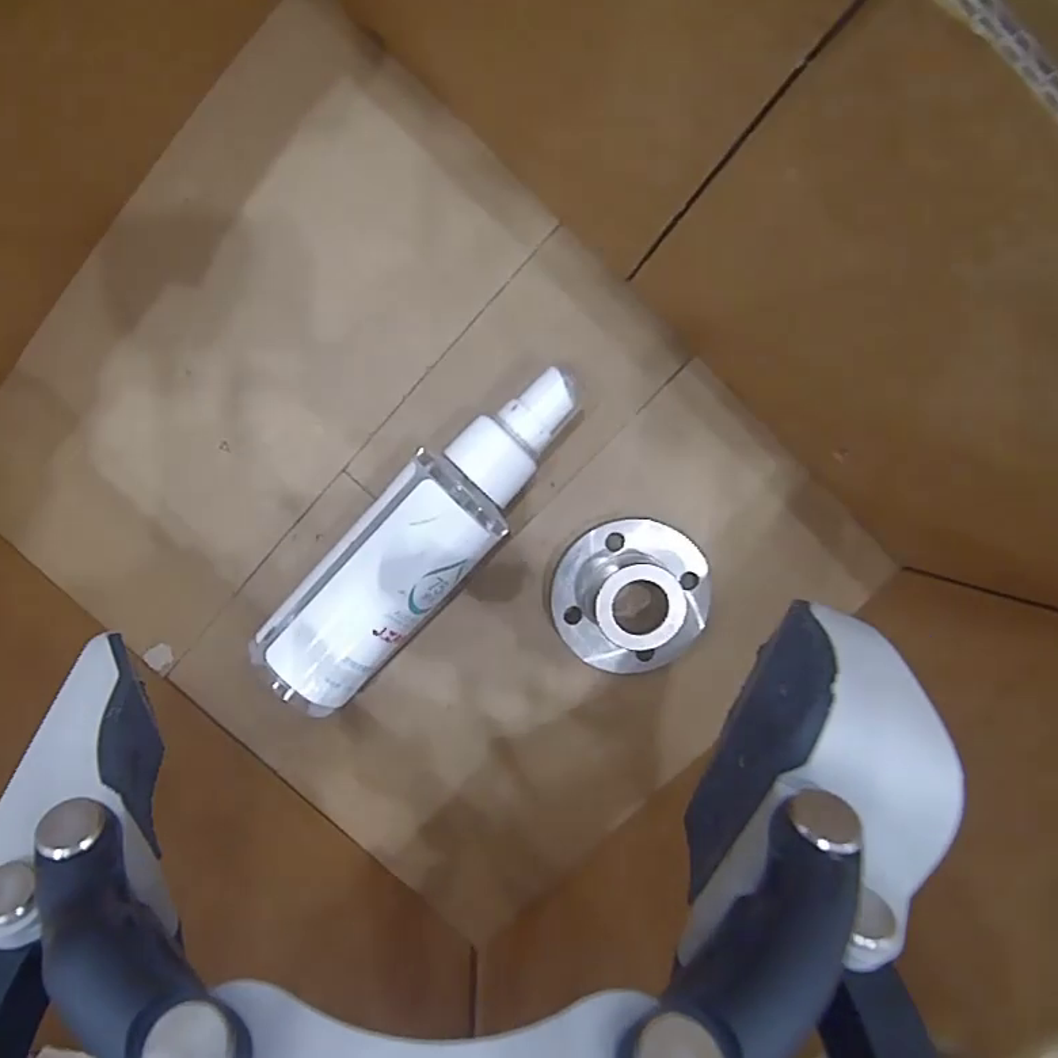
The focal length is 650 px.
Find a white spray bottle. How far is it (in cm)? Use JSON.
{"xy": [406, 560], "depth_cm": 20.6}
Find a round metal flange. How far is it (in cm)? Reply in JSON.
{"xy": [634, 593], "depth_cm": 22.7}
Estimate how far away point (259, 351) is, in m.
0.228
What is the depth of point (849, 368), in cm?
15.2
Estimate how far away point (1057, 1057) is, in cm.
10.1
